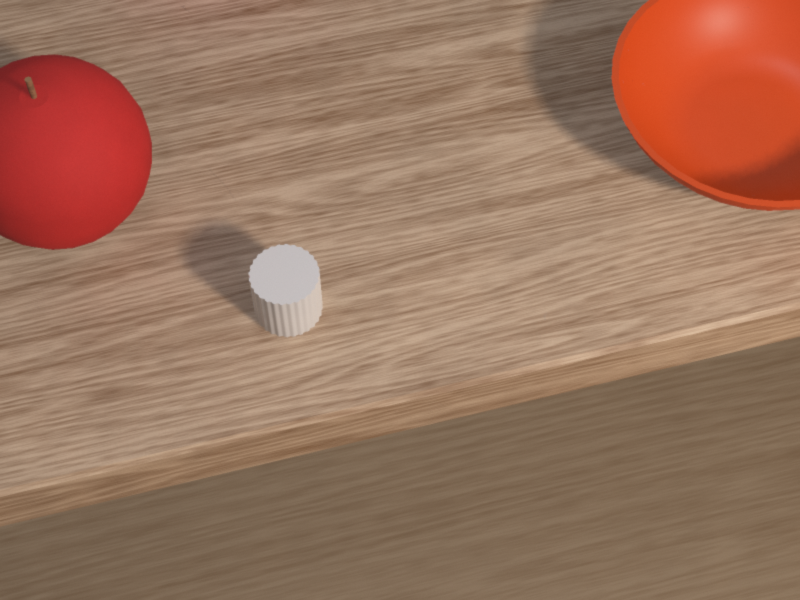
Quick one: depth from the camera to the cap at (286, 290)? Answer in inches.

22.3

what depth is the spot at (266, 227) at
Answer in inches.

24.1

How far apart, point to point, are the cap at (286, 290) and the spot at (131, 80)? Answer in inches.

5.8

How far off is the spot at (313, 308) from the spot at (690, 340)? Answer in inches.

6.0

